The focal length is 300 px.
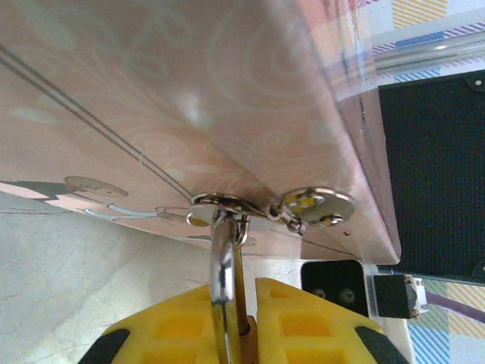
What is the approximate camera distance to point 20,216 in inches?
3.85

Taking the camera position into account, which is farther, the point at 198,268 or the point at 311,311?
the point at 198,268

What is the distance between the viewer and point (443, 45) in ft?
2.022

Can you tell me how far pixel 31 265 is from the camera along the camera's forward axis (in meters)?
0.101

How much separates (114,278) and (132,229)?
0.022 metres

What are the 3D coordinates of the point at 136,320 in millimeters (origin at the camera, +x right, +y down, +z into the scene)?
(-22, 31, 65)

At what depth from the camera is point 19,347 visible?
0.097 meters

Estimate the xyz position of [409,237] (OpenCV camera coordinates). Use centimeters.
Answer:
(25.0, 8.0, 43.0)

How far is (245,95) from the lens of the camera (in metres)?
0.040

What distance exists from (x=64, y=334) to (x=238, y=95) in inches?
4.63

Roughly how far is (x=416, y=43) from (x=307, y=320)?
2.395 feet

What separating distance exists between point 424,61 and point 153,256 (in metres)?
0.736

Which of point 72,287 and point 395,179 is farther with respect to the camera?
point 395,179

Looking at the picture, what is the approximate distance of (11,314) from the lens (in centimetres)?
9.6

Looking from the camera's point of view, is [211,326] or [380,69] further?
[380,69]

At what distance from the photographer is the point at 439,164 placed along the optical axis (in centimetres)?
42.7

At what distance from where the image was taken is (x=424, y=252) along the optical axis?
16.45 inches
